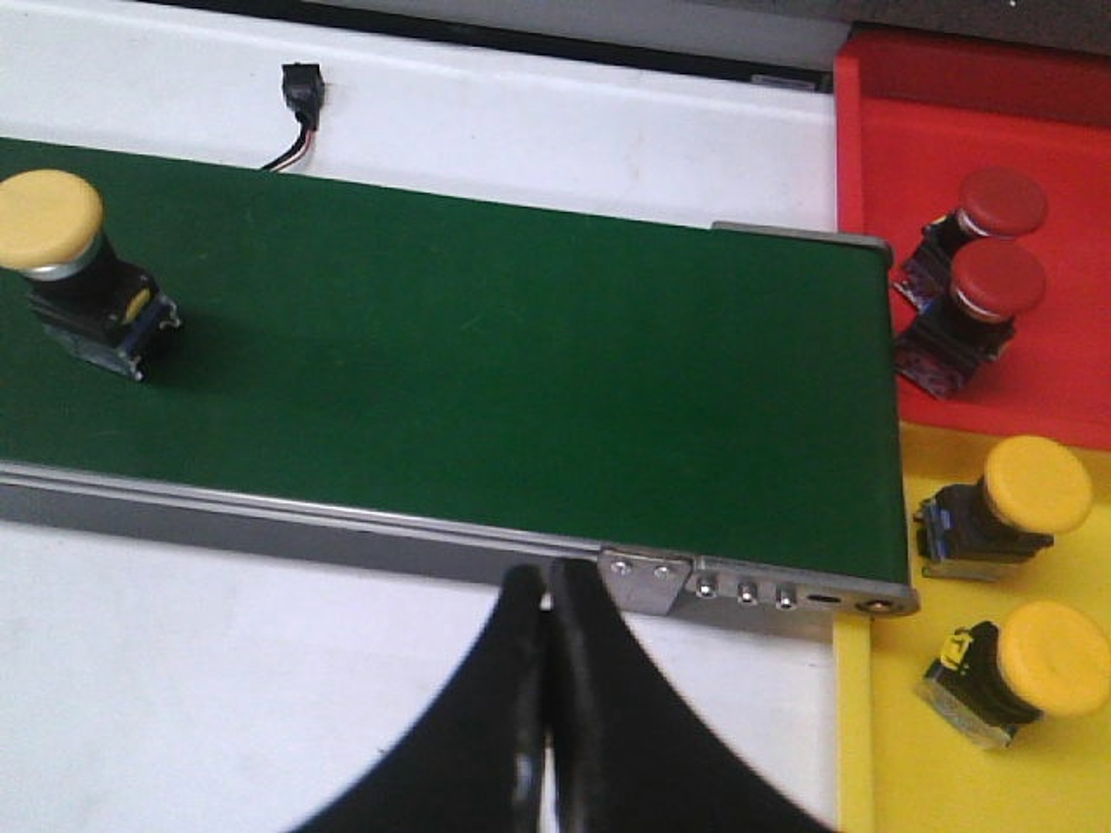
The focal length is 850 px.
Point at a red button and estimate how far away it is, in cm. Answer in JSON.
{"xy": [1004, 203], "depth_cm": 37.6}
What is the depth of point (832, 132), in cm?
50.2
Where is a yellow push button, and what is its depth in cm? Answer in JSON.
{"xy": [1038, 486], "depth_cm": 31.2}
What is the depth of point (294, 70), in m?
0.491
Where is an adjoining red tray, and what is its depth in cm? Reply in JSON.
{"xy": [931, 108], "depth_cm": 51.2}
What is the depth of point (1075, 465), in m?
0.316
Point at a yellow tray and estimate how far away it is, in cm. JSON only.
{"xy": [912, 776], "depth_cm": 33.5}
